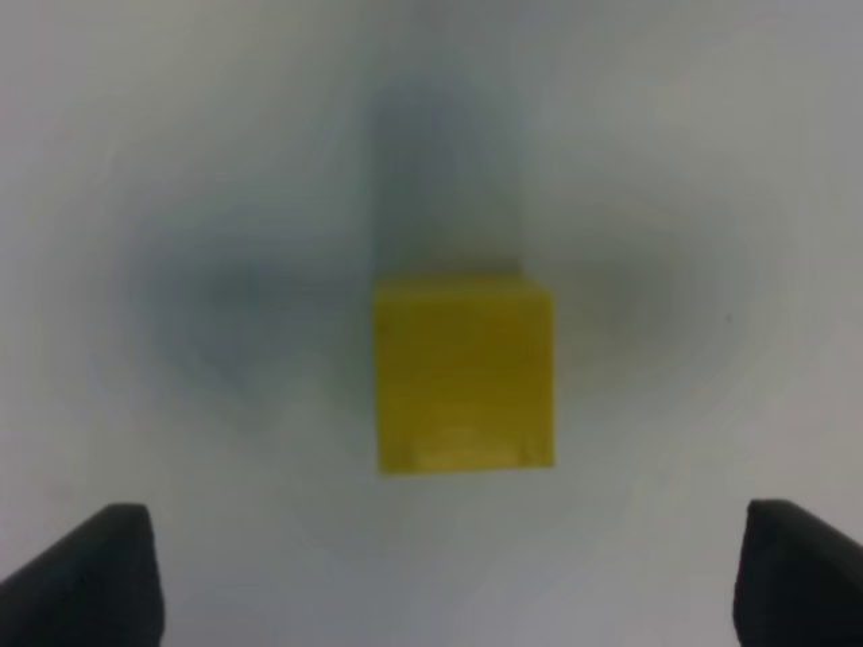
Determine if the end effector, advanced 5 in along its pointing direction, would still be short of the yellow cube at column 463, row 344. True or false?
False.
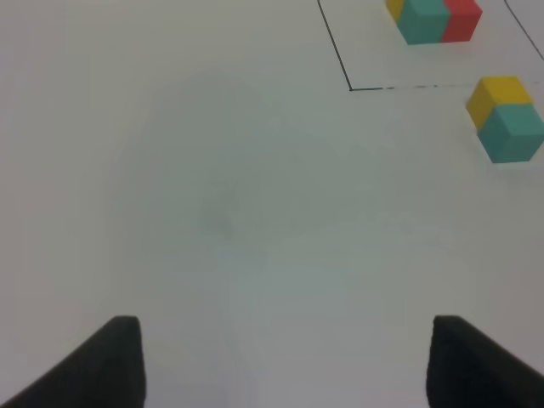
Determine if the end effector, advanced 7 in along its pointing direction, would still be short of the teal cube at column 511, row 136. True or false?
True.
